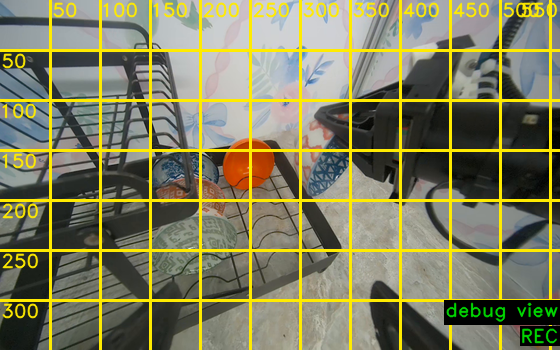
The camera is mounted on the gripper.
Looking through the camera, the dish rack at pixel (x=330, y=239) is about 33 cm away.
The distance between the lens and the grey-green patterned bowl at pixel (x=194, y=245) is 33 cm.
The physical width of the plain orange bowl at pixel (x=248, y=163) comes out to 11 cm.
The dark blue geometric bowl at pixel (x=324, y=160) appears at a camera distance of 21 cm.
